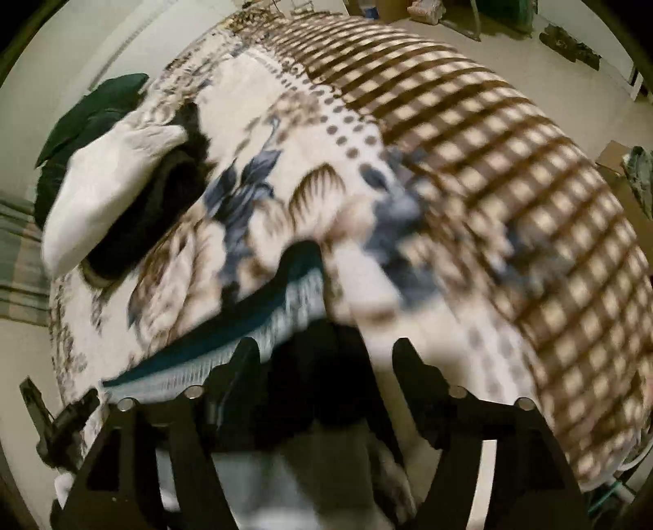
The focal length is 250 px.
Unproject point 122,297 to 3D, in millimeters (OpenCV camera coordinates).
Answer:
(-348, 36, 328)

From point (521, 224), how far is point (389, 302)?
123 millimetres

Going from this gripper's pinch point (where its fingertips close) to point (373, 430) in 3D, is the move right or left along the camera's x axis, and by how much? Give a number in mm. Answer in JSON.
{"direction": "right", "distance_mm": 33}

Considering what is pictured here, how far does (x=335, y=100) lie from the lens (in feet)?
0.762

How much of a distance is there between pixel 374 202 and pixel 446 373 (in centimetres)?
14.1

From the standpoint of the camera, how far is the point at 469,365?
0.489 ft

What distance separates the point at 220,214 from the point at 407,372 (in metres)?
0.246

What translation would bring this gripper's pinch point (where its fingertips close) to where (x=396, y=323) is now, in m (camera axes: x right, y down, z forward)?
(0.050, -0.003, 0.044)

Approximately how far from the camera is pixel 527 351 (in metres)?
0.134

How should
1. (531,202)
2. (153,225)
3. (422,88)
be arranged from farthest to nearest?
(153,225), (422,88), (531,202)

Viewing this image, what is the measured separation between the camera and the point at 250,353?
103 mm

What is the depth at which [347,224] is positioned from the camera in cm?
19.8

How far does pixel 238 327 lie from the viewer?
0.207 meters

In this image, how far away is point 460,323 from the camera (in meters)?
0.157

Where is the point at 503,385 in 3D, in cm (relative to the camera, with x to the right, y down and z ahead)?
(13.1, 8.0, 13.7)

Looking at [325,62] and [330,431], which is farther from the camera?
[325,62]

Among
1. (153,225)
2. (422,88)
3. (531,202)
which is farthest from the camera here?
(153,225)

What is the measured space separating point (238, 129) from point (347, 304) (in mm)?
271

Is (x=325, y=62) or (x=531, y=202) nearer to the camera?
(x=531, y=202)

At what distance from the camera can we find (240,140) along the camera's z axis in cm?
27.1

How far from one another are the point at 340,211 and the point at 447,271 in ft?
0.319

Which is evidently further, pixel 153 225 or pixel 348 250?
pixel 153 225

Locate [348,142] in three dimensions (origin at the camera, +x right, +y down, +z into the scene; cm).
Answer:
(2.3, -12.7, 21.4)

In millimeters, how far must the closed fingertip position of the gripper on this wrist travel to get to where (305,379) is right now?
58

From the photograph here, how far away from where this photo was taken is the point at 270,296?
0.206 m

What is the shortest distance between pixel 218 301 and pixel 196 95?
0.479 meters

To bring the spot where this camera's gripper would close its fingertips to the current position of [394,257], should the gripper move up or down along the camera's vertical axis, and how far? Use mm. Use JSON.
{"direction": "up", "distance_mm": 51}
